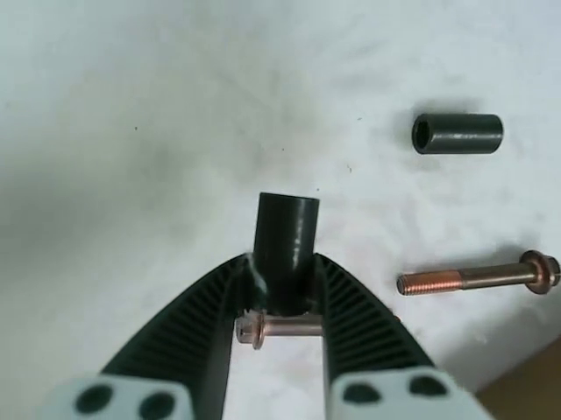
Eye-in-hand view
Width across the loose black sleeve, please. -> around 16 mm
please estimate depth for the box -> around 178 mm
